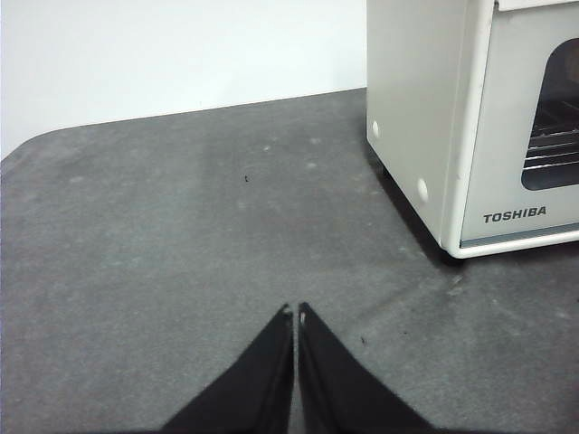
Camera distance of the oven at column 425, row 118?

I'd estimate 10.7 in.

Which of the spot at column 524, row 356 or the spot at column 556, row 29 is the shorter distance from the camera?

Looks like the spot at column 556, row 29.

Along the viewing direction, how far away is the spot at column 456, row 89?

Roughly 8.8 in.

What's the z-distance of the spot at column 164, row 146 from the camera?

Roughly 22.7 in.

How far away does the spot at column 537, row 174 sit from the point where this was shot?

About 9.9 in.

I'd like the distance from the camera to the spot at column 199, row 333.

11.0 in from the camera.

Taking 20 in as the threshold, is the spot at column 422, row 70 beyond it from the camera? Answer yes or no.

No

